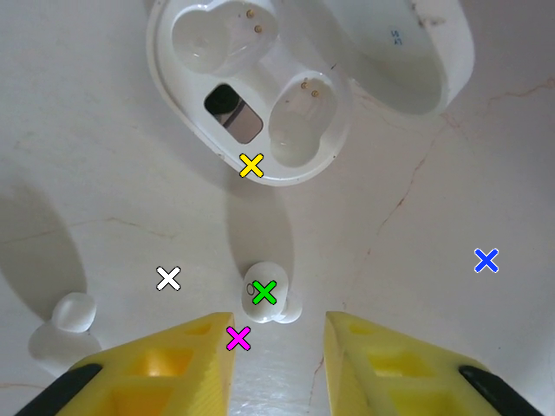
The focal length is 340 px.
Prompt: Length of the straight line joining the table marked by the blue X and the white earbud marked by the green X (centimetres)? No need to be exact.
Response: 11 centimetres

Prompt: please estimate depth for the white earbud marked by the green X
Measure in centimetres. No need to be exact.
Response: 12 centimetres

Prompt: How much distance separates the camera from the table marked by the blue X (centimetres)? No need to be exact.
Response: 16 centimetres

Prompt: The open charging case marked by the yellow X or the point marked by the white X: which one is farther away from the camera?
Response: the point marked by the white X

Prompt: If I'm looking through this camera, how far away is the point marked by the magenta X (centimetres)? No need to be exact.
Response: 13 centimetres

